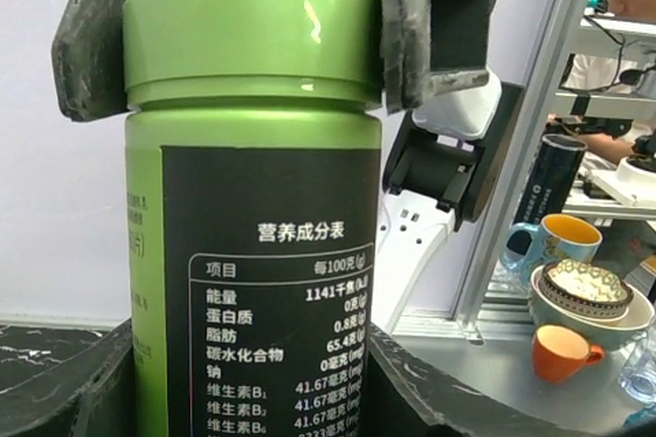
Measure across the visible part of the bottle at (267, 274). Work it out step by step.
True size ≈ 4.6 cm
Endpoints: (130, 276), (371, 273)
Size in pixels = √((371 - 130)² + (276 - 273)²) = 241 px
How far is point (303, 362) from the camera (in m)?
0.092
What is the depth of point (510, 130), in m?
0.470
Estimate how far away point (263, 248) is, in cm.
8.6
